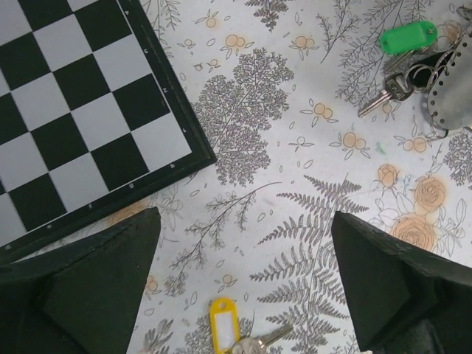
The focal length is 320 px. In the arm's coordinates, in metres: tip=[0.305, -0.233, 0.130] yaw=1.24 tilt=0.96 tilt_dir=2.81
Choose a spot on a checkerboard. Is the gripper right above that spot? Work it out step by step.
Checkerboard: pixel (45, 110)
Where the gripper would land: (245, 215)
Error right in the picture: about -0.158 m
Error up in the picture: about 0.081 m
Picture right, in the arm's axes = (cos(yaw), sin(yaw)) = (cos(1.24), sin(1.24)) = (0.325, 0.946)
Picture up, in the arm's axes = (-sin(yaw), cos(yaw)) = (-0.946, 0.325)
Move = error right * picture right + error up * picture up = -0.158 * (0.325, 0.946) + 0.081 * (-0.946, 0.325) = (-0.128, -0.123) m
Goal = tip + move = (0.305, -0.233) + (-0.128, -0.123) = (0.177, -0.356) m
Length of the move = sqrt((-0.128)^2 + (-0.123)^2) = 0.178 m
Lined up (within 0.02 m)? 0.178 >= 0.02, so no
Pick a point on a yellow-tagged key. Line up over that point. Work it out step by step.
Yellow-tagged key: pixel (224, 324)
Where the gripper would land: (245, 215)
Error right in the picture: about -0.016 m
Error up in the picture: about -0.089 m
Picture right, in the arm's axes = (cos(yaw), sin(yaw)) = (cos(1.24), sin(1.24)) = (0.325, 0.946)
Picture up, in the arm's axes = (-sin(yaw), cos(yaw)) = (-0.946, 0.325)
Move = error right * picture right + error up * picture up = -0.016 * (0.325, 0.946) + (-0.089) * (-0.946, 0.325) = (0.079, -0.044) m
Goal = tip + move = (0.305, -0.233) + (0.079, -0.044) = (0.384, -0.277) m
Length of the move = sqrt(0.079^2 + (-0.044)^2) = 0.090 m
Lined up already (within 0.02 m)? 0.090 >= 0.02, so no
